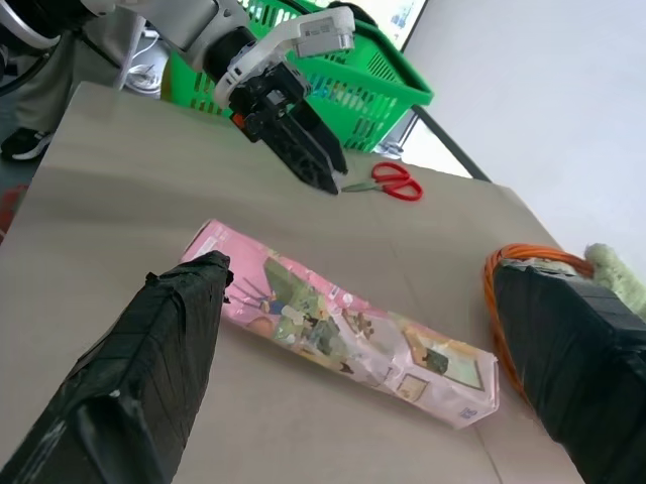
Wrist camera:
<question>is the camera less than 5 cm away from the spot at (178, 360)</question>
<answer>No.</answer>
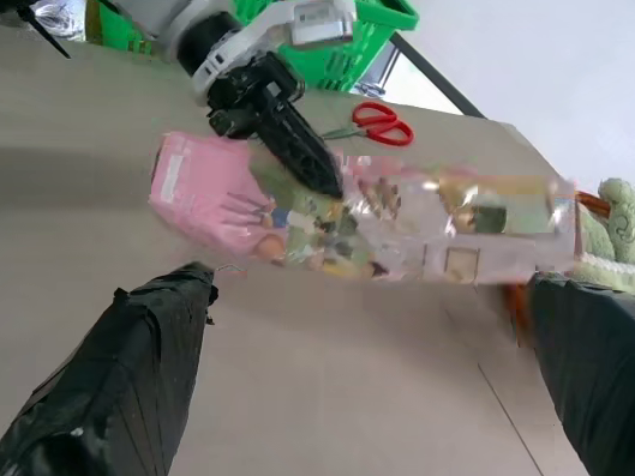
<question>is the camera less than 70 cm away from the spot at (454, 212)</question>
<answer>Yes.</answer>
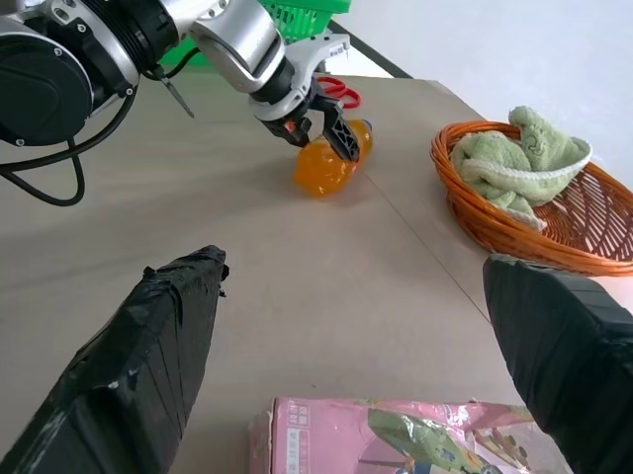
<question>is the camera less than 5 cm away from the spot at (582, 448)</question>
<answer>No.</answer>
